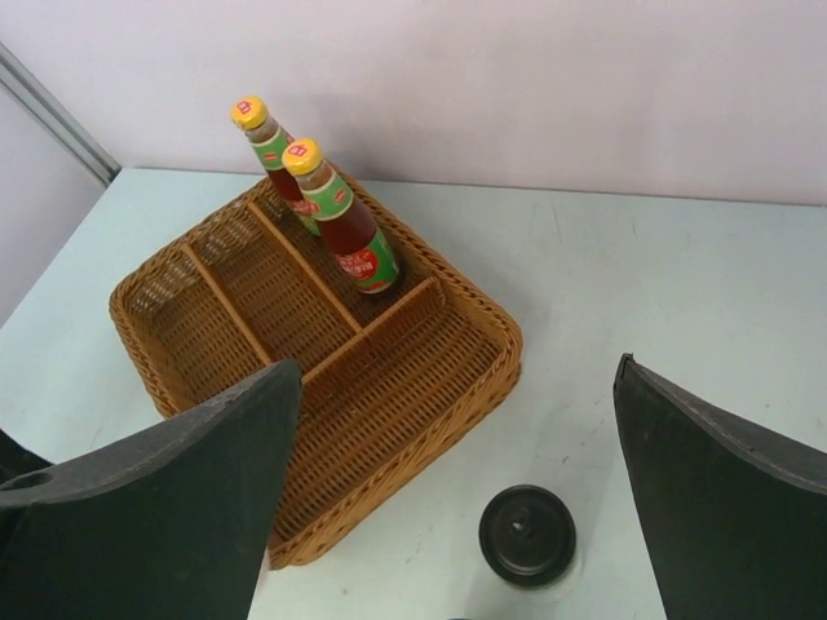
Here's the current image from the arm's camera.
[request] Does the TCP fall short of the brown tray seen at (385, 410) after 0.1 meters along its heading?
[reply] yes
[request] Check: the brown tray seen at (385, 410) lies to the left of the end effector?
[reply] yes
